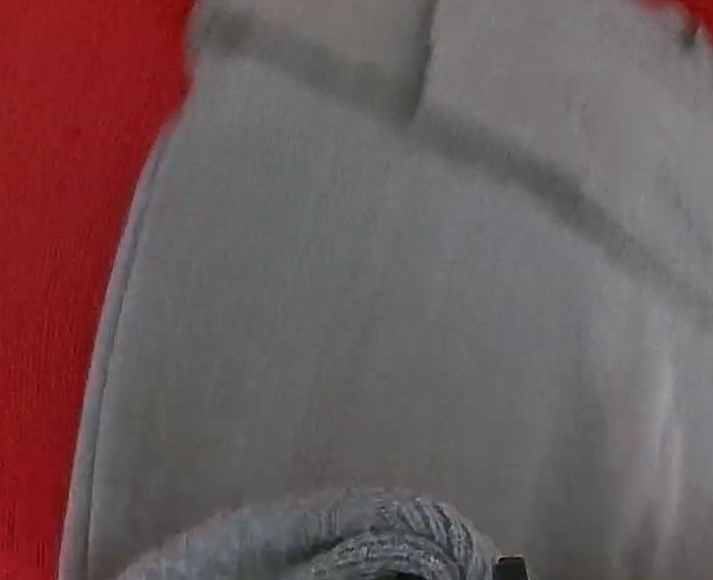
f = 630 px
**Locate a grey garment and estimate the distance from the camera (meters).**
(459,291), 0.234 m

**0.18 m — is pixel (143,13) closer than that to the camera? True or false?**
False.

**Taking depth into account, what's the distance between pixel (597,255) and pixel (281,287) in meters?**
Roughly 0.155 m.

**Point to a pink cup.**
Not found.

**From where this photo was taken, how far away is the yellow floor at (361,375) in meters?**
Not in view.

